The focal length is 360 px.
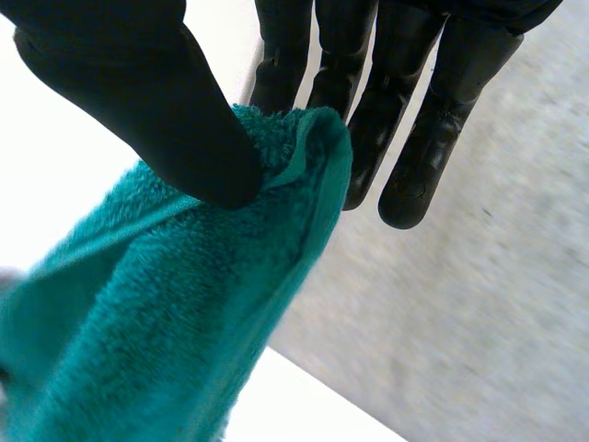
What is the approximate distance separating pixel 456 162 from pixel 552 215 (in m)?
0.172

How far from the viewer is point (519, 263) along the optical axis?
58.0 cm

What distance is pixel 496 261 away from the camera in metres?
0.599

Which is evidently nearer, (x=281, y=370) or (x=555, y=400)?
(x=555, y=400)

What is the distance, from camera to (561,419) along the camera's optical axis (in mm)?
529

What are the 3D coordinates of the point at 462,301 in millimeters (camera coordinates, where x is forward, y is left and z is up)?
(620, -294, -144)

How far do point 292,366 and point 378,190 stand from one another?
41.3 centimetres

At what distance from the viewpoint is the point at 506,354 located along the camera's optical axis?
575mm

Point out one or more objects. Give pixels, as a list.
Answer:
- towel [185,305]

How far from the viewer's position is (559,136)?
56.8cm

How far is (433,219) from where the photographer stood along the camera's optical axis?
0.663 metres

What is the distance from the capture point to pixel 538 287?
56.2 cm

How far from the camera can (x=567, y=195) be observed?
21.82 inches

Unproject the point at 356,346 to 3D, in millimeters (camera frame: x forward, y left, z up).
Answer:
(716, -129, -254)

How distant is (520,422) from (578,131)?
45.9 cm

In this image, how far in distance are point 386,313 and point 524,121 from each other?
410 millimetres
